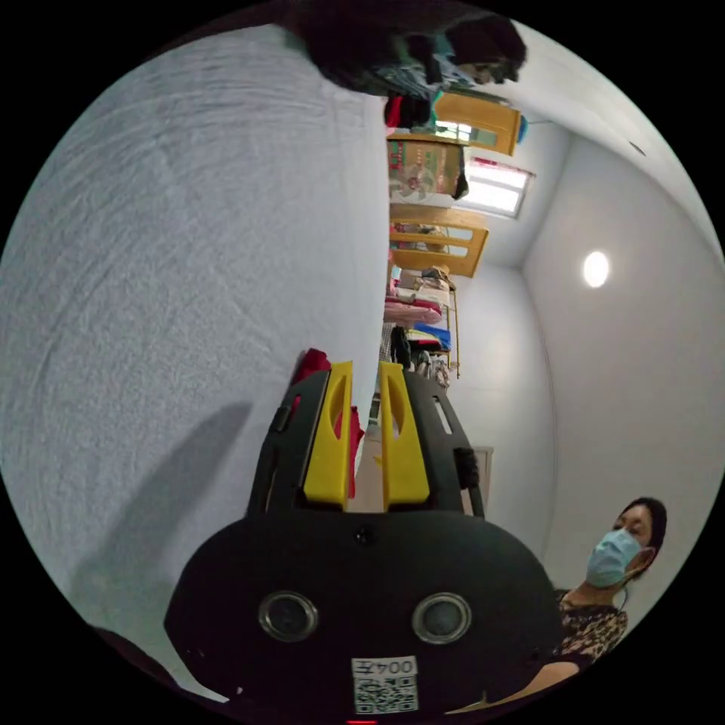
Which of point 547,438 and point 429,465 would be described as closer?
point 429,465

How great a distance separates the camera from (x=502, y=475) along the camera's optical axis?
212.8 cm

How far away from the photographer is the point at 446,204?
2480 mm

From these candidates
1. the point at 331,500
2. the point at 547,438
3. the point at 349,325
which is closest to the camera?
the point at 331,500

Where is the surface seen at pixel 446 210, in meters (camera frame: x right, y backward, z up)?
(1.238, -2.537, 2.398)

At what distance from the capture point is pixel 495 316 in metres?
2.976

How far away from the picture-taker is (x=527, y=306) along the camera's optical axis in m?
2.987

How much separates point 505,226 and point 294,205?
4186mm

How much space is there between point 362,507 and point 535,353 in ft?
10.693

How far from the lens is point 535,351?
8.769 ft

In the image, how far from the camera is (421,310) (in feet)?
7.882

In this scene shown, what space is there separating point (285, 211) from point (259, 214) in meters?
0.037

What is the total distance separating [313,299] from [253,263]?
0.109 metres

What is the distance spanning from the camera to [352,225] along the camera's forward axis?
315 millimetres

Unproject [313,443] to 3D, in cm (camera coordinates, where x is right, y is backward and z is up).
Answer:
(-1.9, -7.7, -2.8)

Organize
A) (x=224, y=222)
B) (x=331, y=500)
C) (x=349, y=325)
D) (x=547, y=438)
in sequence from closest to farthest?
(x=331, y=500) < (x=224, y=222) < (x=349, y=325) < (x=547, y=438)

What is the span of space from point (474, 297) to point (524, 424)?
7.004 feet

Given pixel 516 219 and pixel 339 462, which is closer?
pixel 339 462

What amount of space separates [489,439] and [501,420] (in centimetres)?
30.9

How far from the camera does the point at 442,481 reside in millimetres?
64

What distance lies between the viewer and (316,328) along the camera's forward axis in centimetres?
25.3

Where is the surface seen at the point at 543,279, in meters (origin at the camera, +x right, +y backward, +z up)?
(2.987, -2.608, 1.514)

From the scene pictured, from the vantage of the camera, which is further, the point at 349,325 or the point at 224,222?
the point at 349,325
